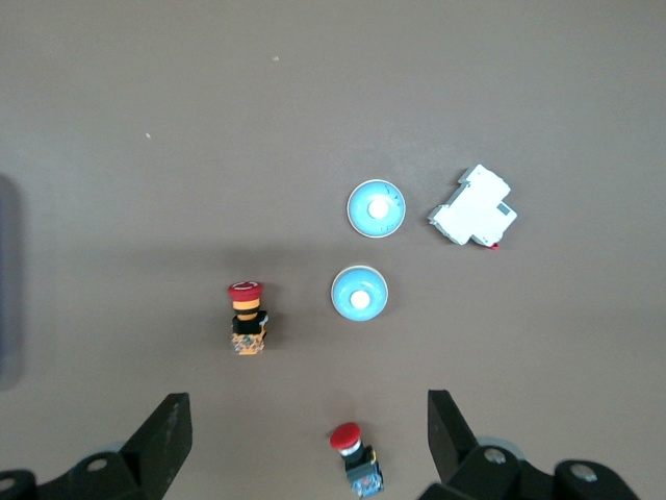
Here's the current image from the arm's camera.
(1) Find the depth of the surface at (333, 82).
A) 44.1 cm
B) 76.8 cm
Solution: A
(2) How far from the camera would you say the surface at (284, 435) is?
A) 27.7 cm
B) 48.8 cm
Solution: B
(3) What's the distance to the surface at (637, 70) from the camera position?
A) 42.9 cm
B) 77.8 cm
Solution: A
